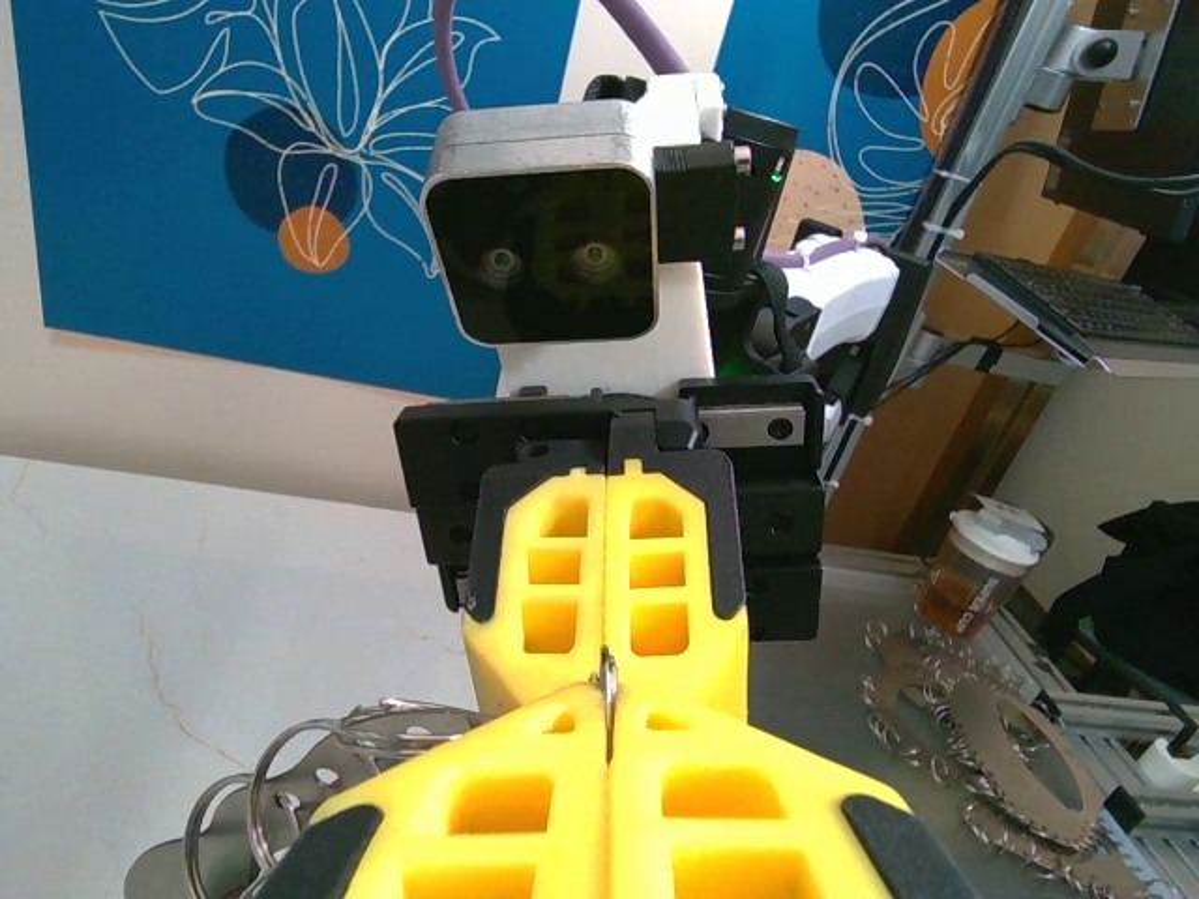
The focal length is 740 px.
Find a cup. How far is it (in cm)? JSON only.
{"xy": [988, 553], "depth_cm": 77.9}
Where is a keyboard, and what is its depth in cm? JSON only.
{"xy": [1096, 308], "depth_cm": 68.5}
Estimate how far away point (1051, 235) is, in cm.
92.6
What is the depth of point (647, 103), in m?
0.14
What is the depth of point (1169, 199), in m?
0.53
